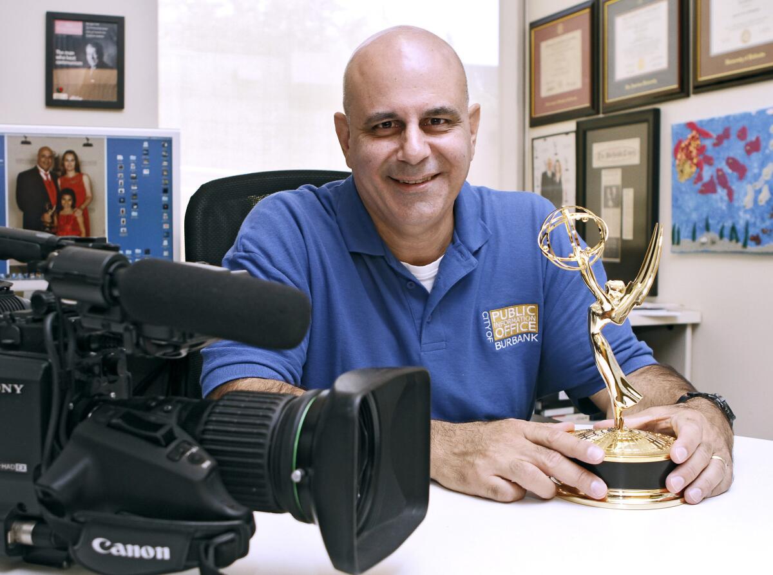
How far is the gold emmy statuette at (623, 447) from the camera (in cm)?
84.3
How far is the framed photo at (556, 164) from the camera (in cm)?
283.4
